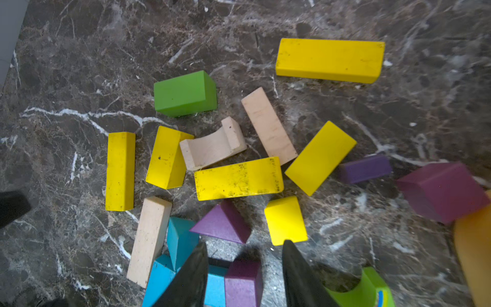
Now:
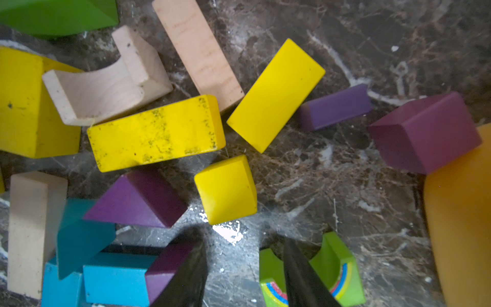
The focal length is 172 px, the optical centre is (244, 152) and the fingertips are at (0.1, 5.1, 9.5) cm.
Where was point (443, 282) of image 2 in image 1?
out of view
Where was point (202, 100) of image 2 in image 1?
[272, 160]
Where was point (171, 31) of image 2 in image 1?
[251, 116]
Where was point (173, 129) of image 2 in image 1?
[251, 176]
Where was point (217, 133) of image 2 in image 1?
[280, 181]
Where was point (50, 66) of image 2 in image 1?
[183, 137]
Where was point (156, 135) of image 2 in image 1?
[239, 179]
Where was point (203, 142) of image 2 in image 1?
[270, 186]
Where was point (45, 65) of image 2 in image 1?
[181, 136]
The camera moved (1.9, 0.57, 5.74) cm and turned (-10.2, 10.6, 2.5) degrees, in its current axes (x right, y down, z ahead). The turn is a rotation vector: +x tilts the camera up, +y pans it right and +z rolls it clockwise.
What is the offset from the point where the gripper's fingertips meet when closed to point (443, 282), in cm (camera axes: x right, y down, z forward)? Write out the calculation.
Same point in image 1: out of view, so can't triangulate
Depth: about 11.4 cm
Right of the camera: about 13.2 cm
Down from the camera: about 8.1 cm
Offset = (right, down, depth) - fingertips = (13.2, 8.1, 11.4) - (0.1, 5.1, 9.5) = (13.1, 3.0, 1.9) cm
Between the fingers? no
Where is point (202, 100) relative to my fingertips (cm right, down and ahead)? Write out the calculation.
Same point in image 1: (272, 160)
Lens distortion: small
Corrected for the turn = (272, 160) rotated by (10.2, -10.6, -2.5) degrees = (240, 129)
Parallax in x = 240 - 202 = 38 px
Pixels from centre = 240 - 244 = -4 px
Depth = (focal length * move right - pixels from centre * move ahead) / parallax = (172 * 1.9 - (-4) * 5.74) / 38 = (326.8 - (-22.96)) / 38 = 349.76 / 38 = 9.2 cm
Right of the camera: about -2.2 cm
Down from the camera: about -2.6 cm
Offset = (right, down, depth) - fingertips = (-2.2, -2.6, 9.2) - (0.1, 5.1, 9.5) = (-2.3, -7.7, -0.3) cm
Between the fingers? no
